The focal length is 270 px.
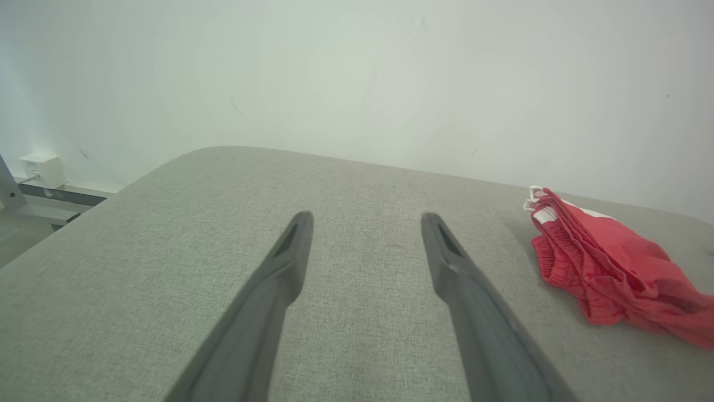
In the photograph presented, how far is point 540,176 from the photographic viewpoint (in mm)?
665

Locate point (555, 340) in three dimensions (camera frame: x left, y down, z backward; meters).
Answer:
(-0.162, 0.107, -0.215)

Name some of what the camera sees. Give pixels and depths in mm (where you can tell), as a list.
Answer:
- white box (41,167)
- garment (602,263): 222 mm

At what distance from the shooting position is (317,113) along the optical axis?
628 mm

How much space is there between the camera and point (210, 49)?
0.57 metres

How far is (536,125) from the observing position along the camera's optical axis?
1.987 feet

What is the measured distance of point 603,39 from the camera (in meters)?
0.51

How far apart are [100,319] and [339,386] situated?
0.613 ft

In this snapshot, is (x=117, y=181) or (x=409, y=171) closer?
(x=409, y=171)

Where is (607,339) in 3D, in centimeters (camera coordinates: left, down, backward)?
(-21.4, 11.0, -22.0)

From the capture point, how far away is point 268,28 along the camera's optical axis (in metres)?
0.55

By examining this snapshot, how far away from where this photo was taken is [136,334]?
18.8 centimetres

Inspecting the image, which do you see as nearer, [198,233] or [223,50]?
[198,233]

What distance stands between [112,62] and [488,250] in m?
0.87

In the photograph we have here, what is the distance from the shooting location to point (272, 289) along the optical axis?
0.07 meters

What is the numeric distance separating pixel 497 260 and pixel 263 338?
0.28 m

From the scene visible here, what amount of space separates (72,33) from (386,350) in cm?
92.8
